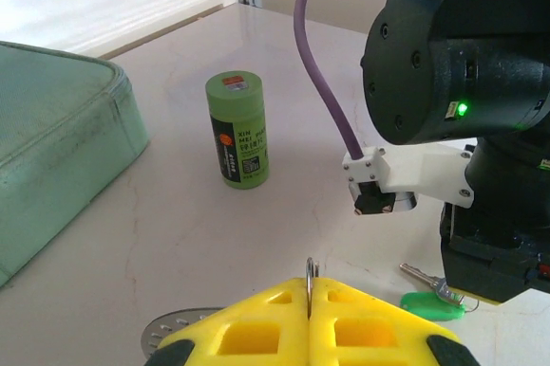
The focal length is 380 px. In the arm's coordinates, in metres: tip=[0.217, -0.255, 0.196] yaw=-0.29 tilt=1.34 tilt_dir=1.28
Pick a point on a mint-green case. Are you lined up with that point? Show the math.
Mint-green case: pixel (72, 131)
Where the gripper would land, going straight down: below the image
Offset right in the image ≈ -0.202 m
Offset up in the image ≈ 0.212 m
Image right, in the arm's axes = (cos(yaw), sin(yaw)) = (cos(-0.29), sin(-0.29)) = (0.958, -0.286)
Image up, in the arm's axes = (-sin(yaw), cos(yaw)) = (0.286, 0.958)
Move = offset right × image right + offset up × image up = -0.202 × (0.958, -0.286) + 0.212 × (0.286, 0.958) = (-0.133, 0.261) m
Target = tip + move = (0.217, -0.255) + (-0.133, 0.261) = (0.084, 0.006) m
Length of the move = √((-0.133)² + 0.261²) = 0.293 m
Lined up (within 0.02 m)? 0.293 ≥ 0.02, so no
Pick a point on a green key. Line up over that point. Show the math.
Green key: pixel (423, 304)
Where the gripper would land, going straight down: below the image
Offset right in the image ≈ 0.087 m
Offset up in the image ≈ 0.098 m
Image right, in the arm's axes = (cos(yaw), sin(yaw)) = (cos(-0.29), sin(-0.29)) = (0.958, -0.286)
Image up, in the arm's axes = (-sin(yaw), cos(yaw)) = (0.286, 0.958)
Move = offset right × image right + offset up × image up = 0.087 × (0.958, -0.286) + 0.098 × (0.286, 0.958) = (0.111, 0.069) m
Target = tip + move = (0.217, -0.255) + (0.111, 0.069) = (0.328, -0.186) m
Length of the move = √(0.111² + 0.069²) = 0.131 m
Lined up already (within 0.02 m)? 0.131 ≥ 0.02, so no
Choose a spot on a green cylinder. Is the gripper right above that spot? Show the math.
Green cylinder: pixel (235, 96)
Where the gripper would land, going straight down: below the image
Offset right in the image ≈ -0.060 m
Offset up in the image ≈ 0.225 m
Image right, in the arm's axes = (cos(yaw), sin(yaw)) = (cos(-0.29), sin(-0.29)) = (0.958, -0.286)
Image up, in the arm's axes = (-sin(yaw), cos(yaw)) = (0.286, 0.958)
Move = offset right × image right + offset up × image up = -0.060 × (0.958, -0.286) + 0.225 × (0.286, 0.958) = (0.007, 0.233) m
Target = tip + move = (0.217, -0.255) + (0.007, 0.233) = (0.224, -0.022) m
Length of the move = √(0.007² + 0.233²) = 0.233 m
Lined up (within 0.02 m)? 0.233 ≥ 0.02, so no
